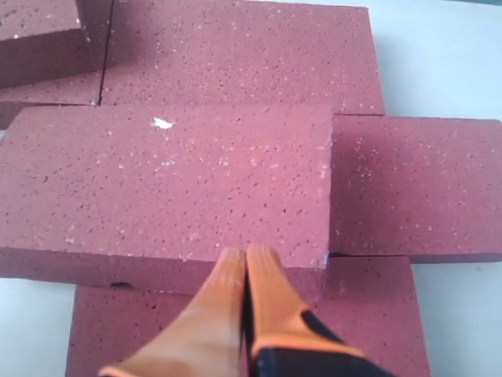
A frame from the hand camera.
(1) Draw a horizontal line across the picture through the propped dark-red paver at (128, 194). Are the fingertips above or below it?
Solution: In the picture, the fingertips are below the propped dark-red paver at (128, 194).
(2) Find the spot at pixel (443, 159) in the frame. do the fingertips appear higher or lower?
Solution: In the frame, the fingertips appear lower than the spot at pixel (443, 159).
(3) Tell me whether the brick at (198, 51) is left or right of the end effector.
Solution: I'm going with left.
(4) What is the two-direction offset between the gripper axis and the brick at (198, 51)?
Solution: The in-plane displacement from the gripper axis to the brick at (198, 51) amounts to 41 mm to the left and 52 mm up.
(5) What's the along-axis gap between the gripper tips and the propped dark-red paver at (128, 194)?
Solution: The propped dark-red paver at (128, 194): 109 mm.
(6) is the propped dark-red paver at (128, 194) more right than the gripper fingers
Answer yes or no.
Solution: No
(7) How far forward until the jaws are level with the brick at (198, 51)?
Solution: Approx. 250 mm.
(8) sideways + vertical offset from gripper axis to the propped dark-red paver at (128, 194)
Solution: Move the gripper 70 mm to the left and 20 mm down.
